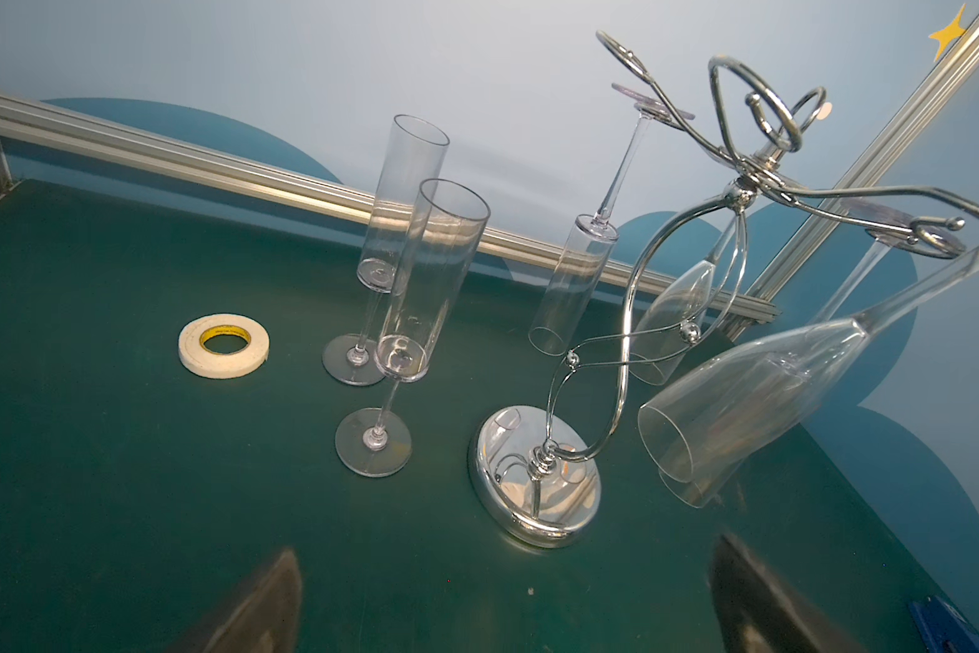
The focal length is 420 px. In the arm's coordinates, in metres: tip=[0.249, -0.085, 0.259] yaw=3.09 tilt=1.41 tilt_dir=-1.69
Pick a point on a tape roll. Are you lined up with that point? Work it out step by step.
Tape roll: at (213, 365)
Going straight down, the gripper lands: below the picture
Error right in the picture ≈ -0.171 m
Error up in the picture ≈ 0.235 m
Picture right, in the arm's axes = (cos(yaw), sin(yaw)) = (cos(3.09), sin(3.09)) = (-0.999, 0.052)
Picture up, in the arm's axes = (-sin(yaw), cos(yaw)) = (-0.052, -0.999)
Move = error right × picture right + error up × picture up = -0.171 × (-0.999, 0.052) + 0.235 × (-0.052, -0.999) = (0.159, -0.244) m
New position = tip + move = (0.249, -0.085) + (0.159, -0.244) = (0.408, -0.329) m
Length of the move = √(0.159² + (-0.244)²) = 0.291 m
Lined up (within 0.02 m)? 0.291 ≥ 0.02, so no
